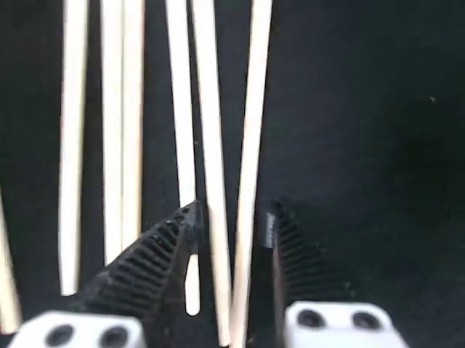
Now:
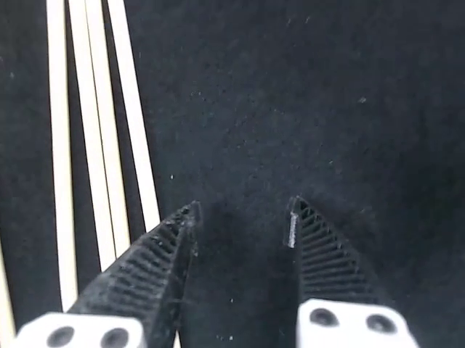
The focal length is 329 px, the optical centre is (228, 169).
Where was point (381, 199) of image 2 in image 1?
[408, 209]
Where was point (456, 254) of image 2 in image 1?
[462, 274]
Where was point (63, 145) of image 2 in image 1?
[77, 90]
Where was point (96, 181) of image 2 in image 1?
[110, 137]
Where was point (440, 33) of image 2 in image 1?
out of view
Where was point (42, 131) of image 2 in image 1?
[53, 68]
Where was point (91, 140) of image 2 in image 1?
[109, 90]
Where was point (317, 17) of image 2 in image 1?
out of view
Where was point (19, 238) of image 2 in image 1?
[19, 182]
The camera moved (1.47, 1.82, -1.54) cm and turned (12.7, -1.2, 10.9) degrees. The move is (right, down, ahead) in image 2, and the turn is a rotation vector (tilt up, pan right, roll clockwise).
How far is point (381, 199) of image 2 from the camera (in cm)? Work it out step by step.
In image 1: (408, 209)
Lens distortion: small
With the camera's turn undone = (408, 209) rotated by (-12.7, 1.2, -10.9) degrees = (437, 248)
Disparity in x = 437 − 381 = 56 px
Pixels from centre = 437 − 228 = 209 px
Depth = (focal length × move right − pixels from centre × move ahead) / disparity = (329 × 1.47 − 209 × (-1.54)) / 56 = (483.63 − (-321.86)) / 56 = 805.49 / 56 = 14.4 cm
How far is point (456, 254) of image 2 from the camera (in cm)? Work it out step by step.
In image 1: (462, 274)
Lens distortion: small
With the camera's turn undone = (462, 274) rotated by (-12.7, 1.2, -10.9) degrees = (518, 310)
Disparity in x = 518 − 456 = 62 px
Pixels from centre = 518 − 228 = 290 px
Depth = (focal length × move right − pixels from centre × move ahead) / disparity = (329 × 1.47 − 290 × (-1.54)) / 62 = (483.63 − (-446.6)) / 62 = 930.23 / 62 = 15.0 cm
